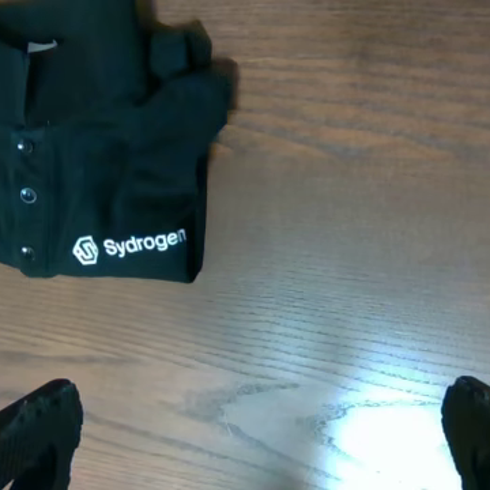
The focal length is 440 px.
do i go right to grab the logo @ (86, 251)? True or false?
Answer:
false
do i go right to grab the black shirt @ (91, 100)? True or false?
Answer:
false
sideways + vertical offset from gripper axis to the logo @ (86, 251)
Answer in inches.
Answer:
5.2 inches left, then 3.1 inches down
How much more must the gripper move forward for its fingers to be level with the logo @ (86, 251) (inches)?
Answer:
approximately 8.9 inches
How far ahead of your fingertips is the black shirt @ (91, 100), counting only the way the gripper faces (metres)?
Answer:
approximately 0.260 metres
